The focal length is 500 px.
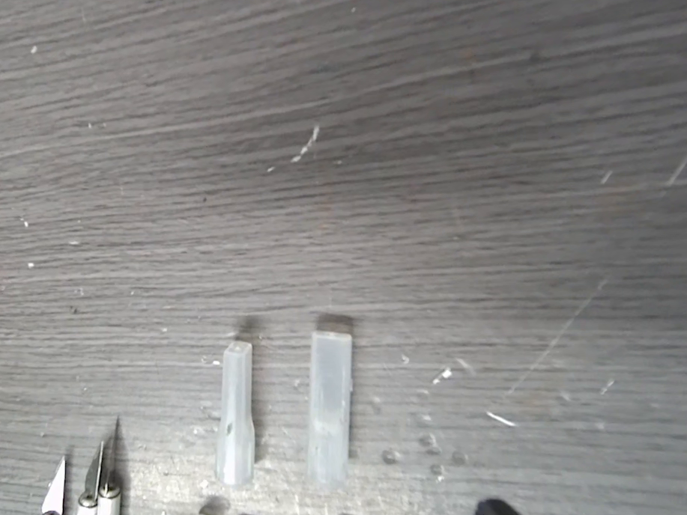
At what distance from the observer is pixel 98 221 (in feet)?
0.537

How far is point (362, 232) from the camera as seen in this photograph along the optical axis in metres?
0.151

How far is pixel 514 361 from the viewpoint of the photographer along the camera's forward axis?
0.150 metres

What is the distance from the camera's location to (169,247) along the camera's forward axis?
161 millimetres

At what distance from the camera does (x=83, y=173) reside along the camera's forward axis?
162 millimetres

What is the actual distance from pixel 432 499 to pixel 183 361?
0.087m

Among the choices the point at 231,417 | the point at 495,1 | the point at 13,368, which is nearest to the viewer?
the point at 495,1

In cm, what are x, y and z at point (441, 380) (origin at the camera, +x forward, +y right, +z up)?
(15.4, 2.6, -3.3)

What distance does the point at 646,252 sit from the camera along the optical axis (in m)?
0.142

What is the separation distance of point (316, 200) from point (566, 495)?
10.1 centimetres

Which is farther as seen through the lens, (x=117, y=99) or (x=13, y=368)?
(x=13, y=368)

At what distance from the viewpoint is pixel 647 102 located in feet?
0.450

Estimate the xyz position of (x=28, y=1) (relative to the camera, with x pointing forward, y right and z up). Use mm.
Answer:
(155, -110, 84)

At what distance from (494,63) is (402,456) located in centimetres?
10.7

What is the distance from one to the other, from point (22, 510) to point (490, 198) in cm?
20.8

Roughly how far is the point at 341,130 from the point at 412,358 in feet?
0.214

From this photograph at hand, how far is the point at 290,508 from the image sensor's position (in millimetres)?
169

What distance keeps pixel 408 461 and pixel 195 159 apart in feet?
0.355

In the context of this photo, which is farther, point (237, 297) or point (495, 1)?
point (237, 297)

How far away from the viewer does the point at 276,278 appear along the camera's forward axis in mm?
157

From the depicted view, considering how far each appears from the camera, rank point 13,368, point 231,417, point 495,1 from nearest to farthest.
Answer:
point 495,1 → point 231,417 → point 13,368

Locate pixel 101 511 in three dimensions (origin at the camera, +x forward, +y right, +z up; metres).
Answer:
(0.173, -0.089, -0.087)
